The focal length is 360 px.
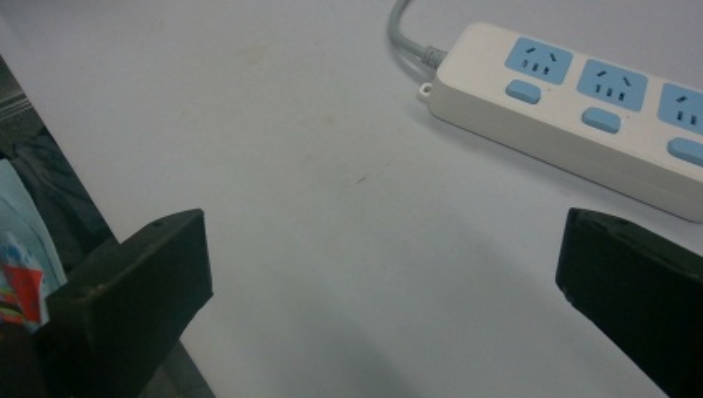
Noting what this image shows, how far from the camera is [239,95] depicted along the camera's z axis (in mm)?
242

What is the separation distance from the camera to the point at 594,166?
0.642ft

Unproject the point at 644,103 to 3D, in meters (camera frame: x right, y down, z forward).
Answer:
(0.162, -0.052, 0.198)

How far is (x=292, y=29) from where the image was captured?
0.920 feet

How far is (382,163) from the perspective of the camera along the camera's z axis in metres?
0.213

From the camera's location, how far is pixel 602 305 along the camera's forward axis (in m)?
0.081

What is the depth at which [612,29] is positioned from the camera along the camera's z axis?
0.919 feet

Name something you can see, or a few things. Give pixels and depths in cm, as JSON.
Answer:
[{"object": "power strip", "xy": [579, 106], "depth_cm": 19.7}]

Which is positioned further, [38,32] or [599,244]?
[38,32]

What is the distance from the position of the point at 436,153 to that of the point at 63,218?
27.7 centimetres

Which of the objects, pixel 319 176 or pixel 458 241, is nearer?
pixel 458 241

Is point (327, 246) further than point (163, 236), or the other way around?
point (327, 246)

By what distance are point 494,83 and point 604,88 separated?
0.203 feet

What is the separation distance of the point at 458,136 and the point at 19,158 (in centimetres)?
34.6

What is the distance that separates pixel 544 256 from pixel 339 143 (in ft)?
0.422

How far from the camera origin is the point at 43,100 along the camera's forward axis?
0.787ft

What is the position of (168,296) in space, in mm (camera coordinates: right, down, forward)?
(-38, 20, 74)

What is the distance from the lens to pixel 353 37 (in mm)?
276
